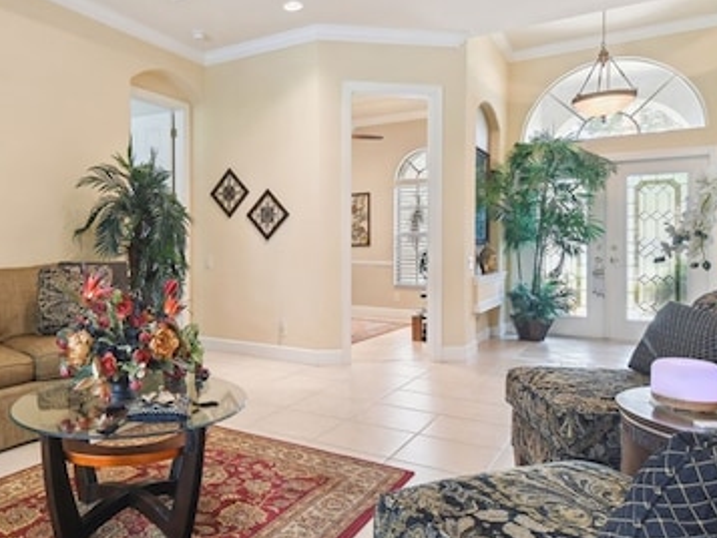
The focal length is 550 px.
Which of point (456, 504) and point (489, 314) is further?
point (489, 314)

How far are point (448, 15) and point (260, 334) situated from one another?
11.4ft

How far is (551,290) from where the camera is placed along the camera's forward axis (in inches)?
278

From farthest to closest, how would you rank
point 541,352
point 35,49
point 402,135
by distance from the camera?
1. point 402,135
2. point 541,352
3. point 35,49

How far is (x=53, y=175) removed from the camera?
13.2 feet

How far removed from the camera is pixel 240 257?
18.7ft

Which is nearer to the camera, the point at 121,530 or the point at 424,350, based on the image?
the point at 121,530

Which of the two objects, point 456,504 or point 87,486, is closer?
point 456,504

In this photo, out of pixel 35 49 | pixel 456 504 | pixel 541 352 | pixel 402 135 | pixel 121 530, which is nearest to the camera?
pixel 456 504

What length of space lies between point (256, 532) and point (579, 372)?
1.80 m

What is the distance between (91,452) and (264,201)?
385 cm

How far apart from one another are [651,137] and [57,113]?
6.32 m

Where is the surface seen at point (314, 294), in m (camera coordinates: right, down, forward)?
(-0.46, 0.24, 5.41)

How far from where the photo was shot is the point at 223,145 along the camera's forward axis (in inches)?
225

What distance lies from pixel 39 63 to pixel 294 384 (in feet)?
10.8

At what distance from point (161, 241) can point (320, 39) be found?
2.51 meters

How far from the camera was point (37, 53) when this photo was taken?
3828 millimetres

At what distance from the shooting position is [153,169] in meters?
4.33

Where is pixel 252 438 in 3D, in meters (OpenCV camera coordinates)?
(-0.66, 1.02, 3.33)

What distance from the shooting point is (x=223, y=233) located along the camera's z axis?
5.76m

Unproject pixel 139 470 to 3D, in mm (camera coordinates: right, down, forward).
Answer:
(-1142, 1048, 2754)

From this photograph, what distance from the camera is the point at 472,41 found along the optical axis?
591 centimetres

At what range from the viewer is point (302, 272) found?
17.8 feet
